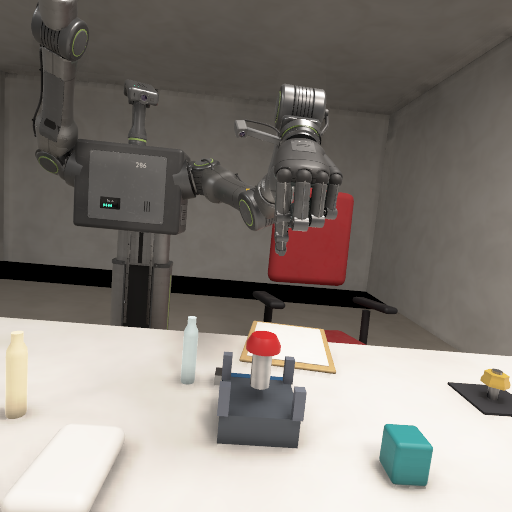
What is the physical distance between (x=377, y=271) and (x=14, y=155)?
619.0 cm

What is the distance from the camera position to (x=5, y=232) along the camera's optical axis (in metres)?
5.802

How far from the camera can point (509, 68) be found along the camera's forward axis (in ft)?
10.438

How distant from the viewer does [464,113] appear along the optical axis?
379.2 centimetres

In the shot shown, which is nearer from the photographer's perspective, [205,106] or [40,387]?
[40,387]

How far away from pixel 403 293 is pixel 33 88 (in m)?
6.428

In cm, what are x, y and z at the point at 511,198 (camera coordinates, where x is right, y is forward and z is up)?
(220.4, 302.1, 49.6)

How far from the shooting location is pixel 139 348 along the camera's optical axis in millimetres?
821

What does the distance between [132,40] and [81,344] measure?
4.280 meters

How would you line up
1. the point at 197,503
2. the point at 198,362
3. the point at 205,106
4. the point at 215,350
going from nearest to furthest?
the point at 197,503, the point at 198,362, the point at 215,350, the point at 205,106

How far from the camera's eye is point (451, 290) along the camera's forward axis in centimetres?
374.4

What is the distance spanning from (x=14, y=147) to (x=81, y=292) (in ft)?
10.068

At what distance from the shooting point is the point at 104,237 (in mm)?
5877

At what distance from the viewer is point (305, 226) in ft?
1.474

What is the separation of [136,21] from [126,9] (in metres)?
0.209

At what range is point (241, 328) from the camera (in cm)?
358.8

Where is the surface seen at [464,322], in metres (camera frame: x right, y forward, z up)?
(2.077, 3.489, -0.662)

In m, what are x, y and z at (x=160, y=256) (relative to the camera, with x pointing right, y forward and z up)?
(-0.389, 1.428, -0.002)

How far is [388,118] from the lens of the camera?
5821mm

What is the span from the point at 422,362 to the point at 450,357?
0.116m

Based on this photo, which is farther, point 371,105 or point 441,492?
point 371,105

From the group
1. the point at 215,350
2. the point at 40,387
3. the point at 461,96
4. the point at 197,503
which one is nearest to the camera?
the point at 197,503

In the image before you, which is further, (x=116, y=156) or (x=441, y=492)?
(x=116, y=156)
